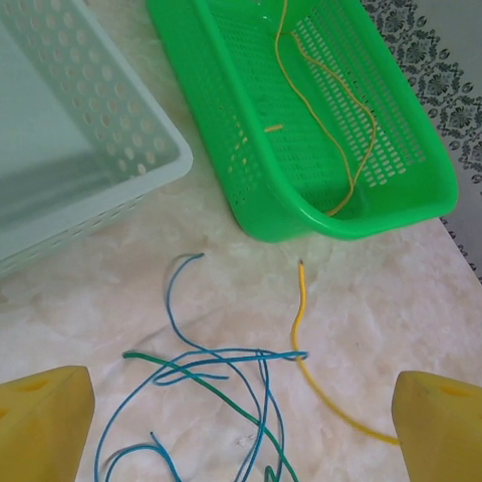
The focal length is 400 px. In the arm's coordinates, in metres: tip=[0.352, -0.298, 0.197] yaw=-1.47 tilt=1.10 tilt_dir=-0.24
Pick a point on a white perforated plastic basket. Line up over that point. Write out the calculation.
White perforated plastic basket: at (49, 138)
Going straight down, the gripper lands at: (73, 440)
Offset right in the image ≈ -0.061 m
Offset up in the image ≈ 0.196 m
Image right, in the arm's axes = (cos(yaw), sin(yaw)) = (cos(-1.47), sin(-1.47)) = (0.101, -0.995)
Image up, in the arm's axes = (-sin(yaw), cos(yaw)) = (0.995, 0.101)
Move = offset right · image right + offset up · image up = -0.061 · (0.101, -0.995) + 0.196 · (0.995, 0.101) = (0.189, 0.080) m
New position = tip + move = (0.352, -0.298) + (0.189, 0.080) = (0.541, -0.218) m
Length of the move = √(0.189² + 0.080²) = 0.205 m
Lined up before the move (within 0.02 m)? 0.205 ≥ 0.02, so no
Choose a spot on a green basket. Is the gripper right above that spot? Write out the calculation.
Green basket: at (400, 190)
Going straight down, the gripper lands at: (73, 440)
Offset right in the image ≈ 0.282 m
Offset up in the image ≈ 0.260 m
Image right, in the arm's axes = (cos(yaw), sin(yaw)) = (cos(-1.47), sin(-1.47)) = (0.101, -0.995)
Image up, in the arm's axes = (-sin(yaw), cos(yaw)) = (0.995, 0.101)
Move = offset right · image right + offset up · image up = 0.282 · (0.101, -0.995) + 0.260 · (0.995, 0.101) = (0.287, -0.254) m
New position = tip + move = (0.352, -0.298) + (0.287, -0.254) = (0.639, -0.552) m
Length of the move = √(0.287² + (-0.254)²) = 0.383 m
Lined up (within 0.02 m)? 0.383 ≥ 0.02, so no
